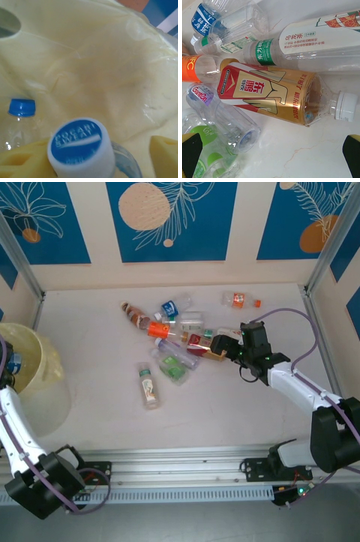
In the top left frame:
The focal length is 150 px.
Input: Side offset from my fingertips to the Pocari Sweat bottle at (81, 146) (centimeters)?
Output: 1.1 to the left
